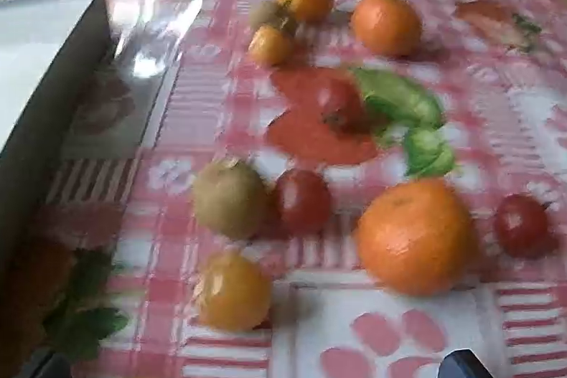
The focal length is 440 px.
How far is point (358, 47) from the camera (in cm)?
22.8
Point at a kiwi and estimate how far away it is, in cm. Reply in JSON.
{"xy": [230, 195], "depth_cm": 13.3}
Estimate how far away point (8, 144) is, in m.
0.140
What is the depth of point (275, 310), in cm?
13.3
